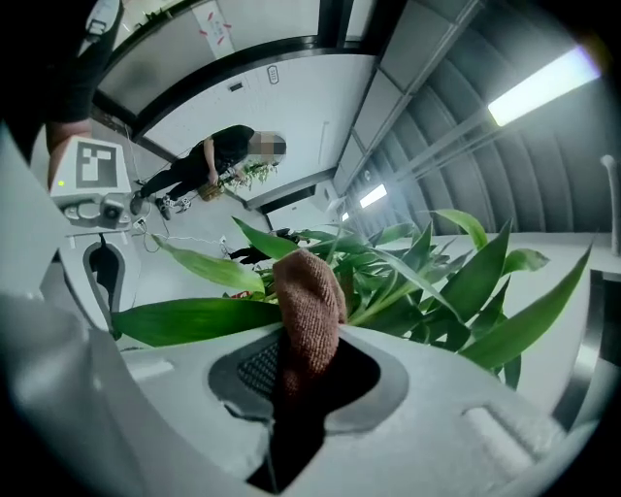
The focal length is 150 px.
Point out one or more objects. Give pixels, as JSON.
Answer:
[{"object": "cloth", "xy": [309, 314]}, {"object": "broad leaf", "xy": [195, 319]}]

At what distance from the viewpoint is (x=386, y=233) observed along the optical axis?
34.3 cm

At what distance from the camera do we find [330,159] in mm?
3754

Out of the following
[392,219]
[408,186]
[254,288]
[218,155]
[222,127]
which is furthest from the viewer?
[392,219]

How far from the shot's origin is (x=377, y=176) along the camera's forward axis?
2.77m

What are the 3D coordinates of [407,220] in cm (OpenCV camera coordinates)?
(178.2, -50.7, 245.3)

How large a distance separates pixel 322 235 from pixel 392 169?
271.6cm

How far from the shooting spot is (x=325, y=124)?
90.88 inches

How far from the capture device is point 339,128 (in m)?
2.53

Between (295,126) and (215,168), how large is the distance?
71.19 inches

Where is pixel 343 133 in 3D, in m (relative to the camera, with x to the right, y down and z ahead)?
(0.675, -2.541, 2.723)

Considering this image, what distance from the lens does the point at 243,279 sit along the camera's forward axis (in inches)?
8.94

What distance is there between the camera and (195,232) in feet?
6.28

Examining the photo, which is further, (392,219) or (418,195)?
(392,219)

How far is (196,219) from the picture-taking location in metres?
2.01

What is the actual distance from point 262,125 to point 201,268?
264.1cm

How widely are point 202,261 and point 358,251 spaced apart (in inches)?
11.23

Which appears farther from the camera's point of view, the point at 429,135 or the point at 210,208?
the point at 210,208
